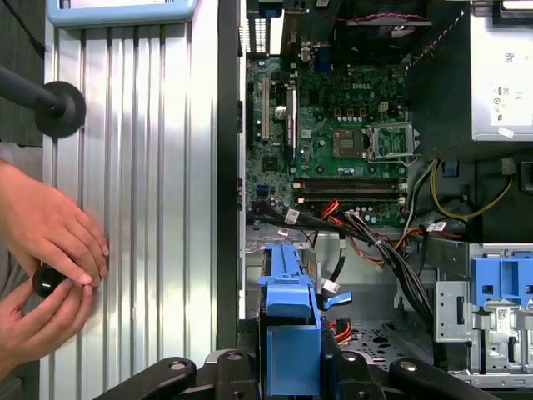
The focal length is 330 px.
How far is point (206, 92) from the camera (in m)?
0.493
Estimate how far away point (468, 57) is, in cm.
34.6
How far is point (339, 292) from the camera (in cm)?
48.6
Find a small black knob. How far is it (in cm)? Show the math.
Pixel: (46, 281)
Opposite edges: (34, 291), (54, 270)
Size in pixels = √((54 - 34)² + (291 - 270)²) = 29 px
Real size ≈ 3.8 cm
Distance from the camera = focal length · real size / size in pixels = 330 · 3.8 / 29 = 43.2 cm
